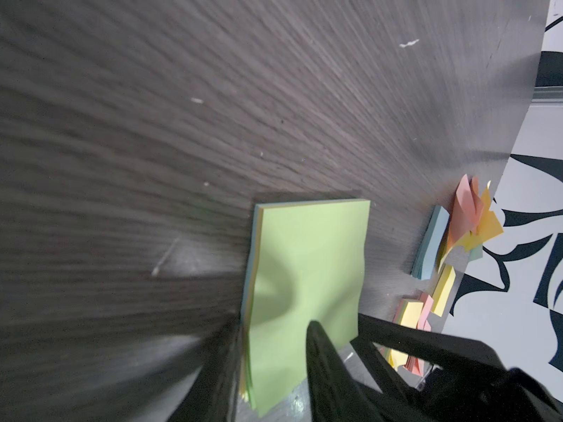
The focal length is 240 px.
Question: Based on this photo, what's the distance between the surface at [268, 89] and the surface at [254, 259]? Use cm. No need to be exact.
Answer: About 5 centimeters

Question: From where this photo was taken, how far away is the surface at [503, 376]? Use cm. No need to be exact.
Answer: About 13 centimeters

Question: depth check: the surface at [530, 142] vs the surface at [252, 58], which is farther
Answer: The surface at [530, 142]

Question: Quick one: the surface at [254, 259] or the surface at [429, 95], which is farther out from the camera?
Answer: The surface at [429, 95]

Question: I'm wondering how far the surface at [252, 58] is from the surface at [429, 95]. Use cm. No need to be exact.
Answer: About 15 centimeters

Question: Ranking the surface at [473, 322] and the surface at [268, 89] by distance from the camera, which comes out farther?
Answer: The surface at [473, 322]

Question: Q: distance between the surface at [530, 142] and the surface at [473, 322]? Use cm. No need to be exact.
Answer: About 47 centimeters

